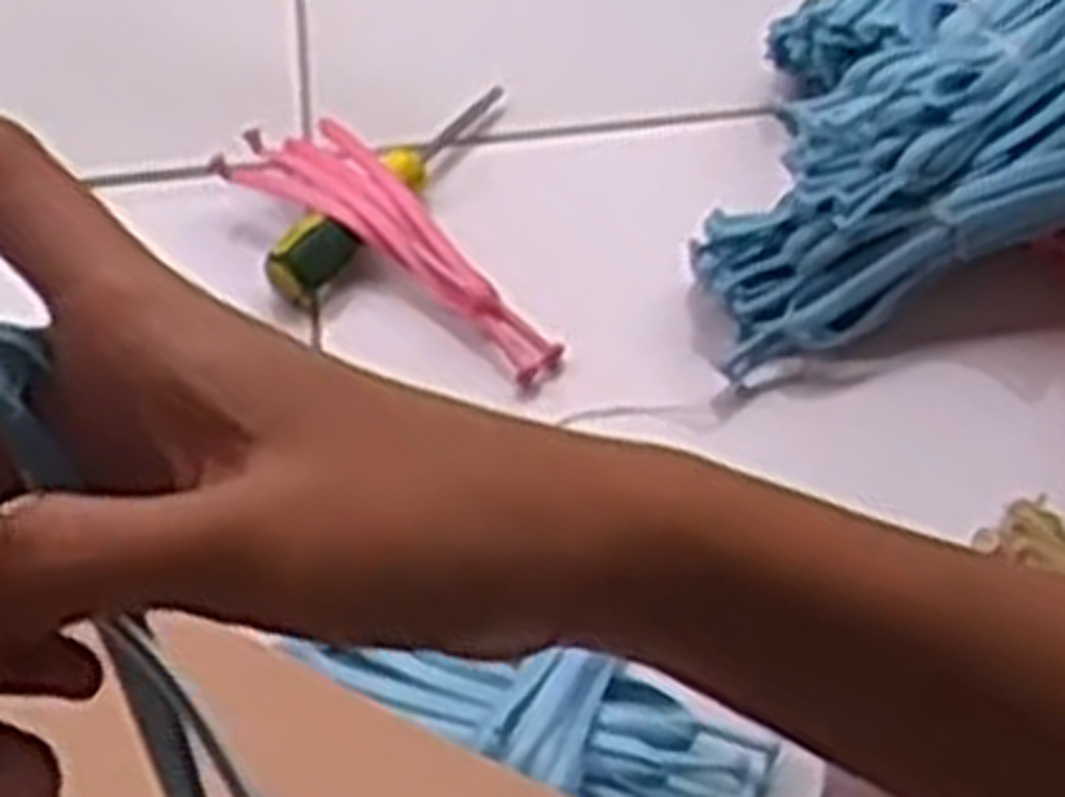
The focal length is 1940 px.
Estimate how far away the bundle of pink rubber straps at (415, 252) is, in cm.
92.1
